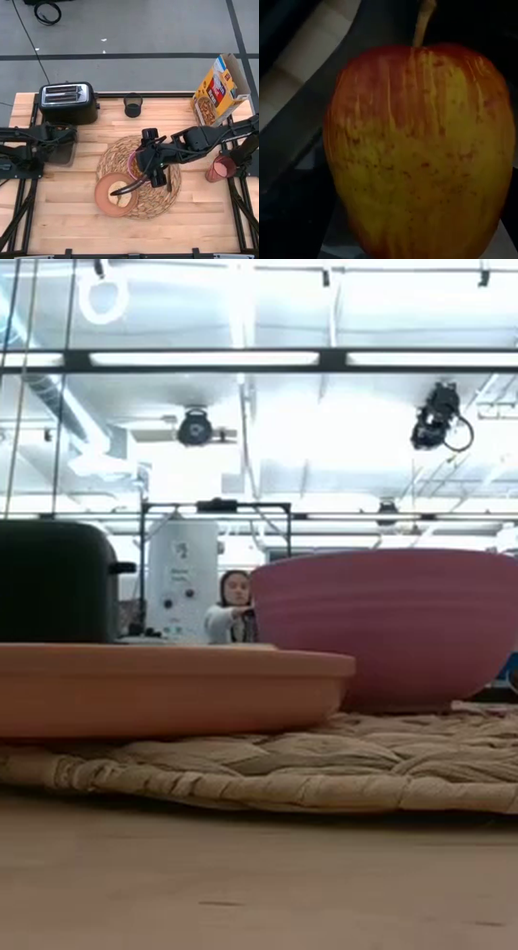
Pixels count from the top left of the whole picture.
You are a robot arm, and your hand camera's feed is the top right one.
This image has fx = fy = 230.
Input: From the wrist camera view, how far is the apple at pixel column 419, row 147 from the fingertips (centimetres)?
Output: Distance is 4.3 cm.
